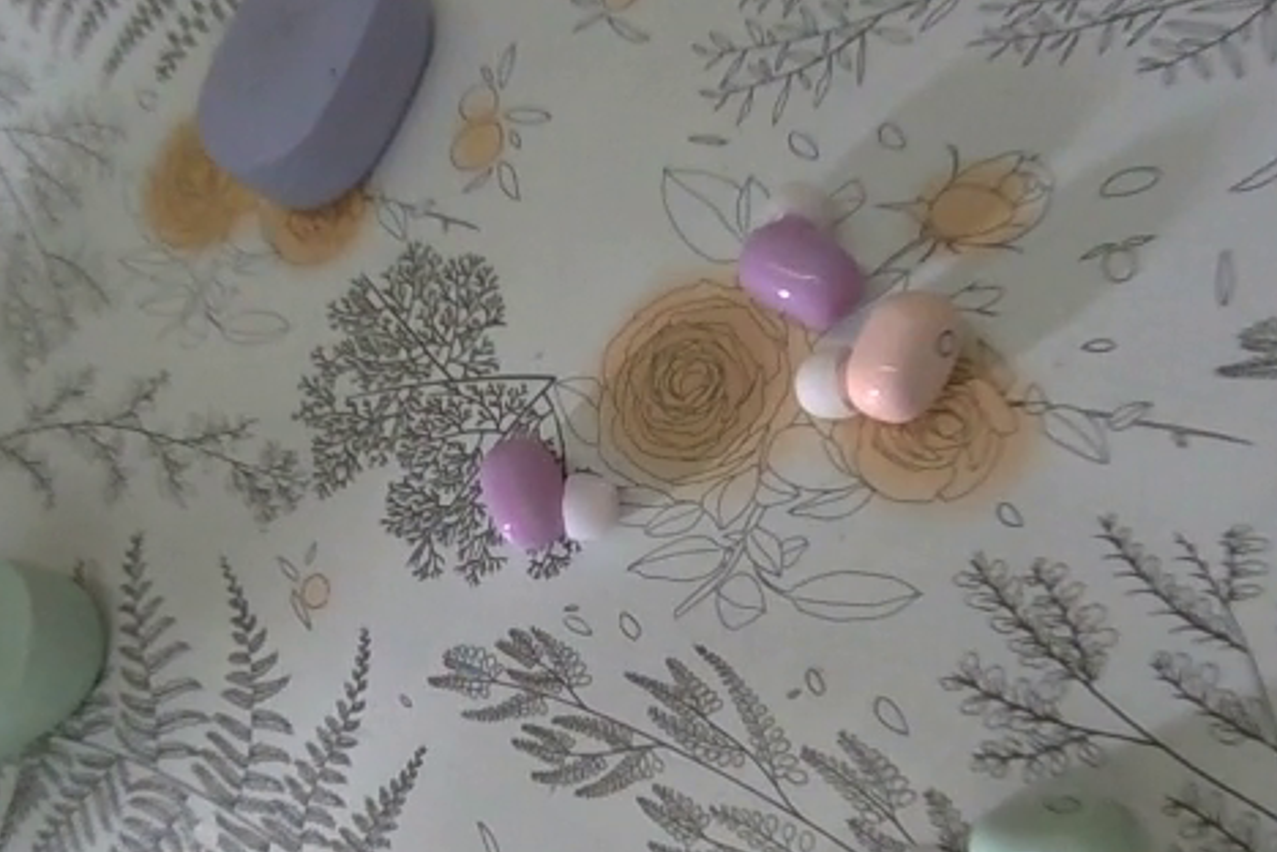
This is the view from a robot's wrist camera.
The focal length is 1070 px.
If the robot clears objects from right to left in the image, which does it pick first, the purple bud at 800,271 or the scattered earbuds at 522,490?
Answer: The purple bud
Starting above the mint bud at 1057,847, does the gripper need to move left in the image to reach the purple bud at 800,271?
Answer: Yes
If the photo is revealed on screen with a downward wipe, which of the mint bud at 1057,847 or the purple bud at 800,271 shows up first?
Answer: The purple bud
